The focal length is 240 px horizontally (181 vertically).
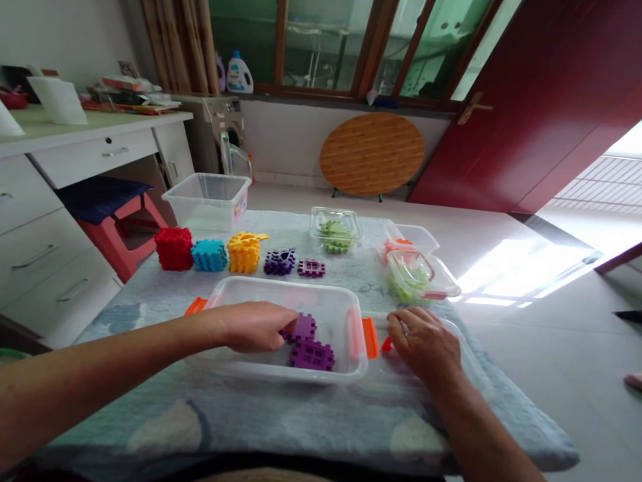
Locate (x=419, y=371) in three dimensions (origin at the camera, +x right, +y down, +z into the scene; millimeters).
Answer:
(120, 214, 316)

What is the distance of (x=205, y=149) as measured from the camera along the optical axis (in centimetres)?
124.6

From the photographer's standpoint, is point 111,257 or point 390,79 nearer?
point 111,257

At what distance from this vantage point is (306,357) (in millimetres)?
314

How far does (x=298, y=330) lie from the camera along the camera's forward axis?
35.2 cm

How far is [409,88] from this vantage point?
73.65 inches

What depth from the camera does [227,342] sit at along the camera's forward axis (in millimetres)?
216

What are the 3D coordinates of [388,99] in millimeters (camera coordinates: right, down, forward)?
(507, -1423, 1802)

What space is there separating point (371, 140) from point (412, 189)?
765 mm

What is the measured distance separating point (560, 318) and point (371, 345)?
1757 millimetres

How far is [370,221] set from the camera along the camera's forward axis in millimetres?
746

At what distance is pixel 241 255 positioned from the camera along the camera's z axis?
1.392 ft

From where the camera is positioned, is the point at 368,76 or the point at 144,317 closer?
the point at 144,317

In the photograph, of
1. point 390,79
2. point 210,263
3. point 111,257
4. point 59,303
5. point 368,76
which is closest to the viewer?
point 210,263

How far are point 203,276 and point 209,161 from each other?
119.8 cm

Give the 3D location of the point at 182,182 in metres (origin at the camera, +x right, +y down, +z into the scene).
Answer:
(-0.355, -0.199, 0.567)

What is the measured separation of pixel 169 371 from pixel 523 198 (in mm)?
3215

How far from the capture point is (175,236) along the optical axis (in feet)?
1.298

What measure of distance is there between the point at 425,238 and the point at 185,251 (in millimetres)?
506

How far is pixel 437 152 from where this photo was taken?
6.458 feet

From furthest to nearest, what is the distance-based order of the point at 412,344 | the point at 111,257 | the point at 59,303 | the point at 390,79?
1. the point at 390,79
2. the point at 111,257
3. the point at 59,303
4. the point at 412,344

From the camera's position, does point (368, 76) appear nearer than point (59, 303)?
No

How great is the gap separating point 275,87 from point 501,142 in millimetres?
1785
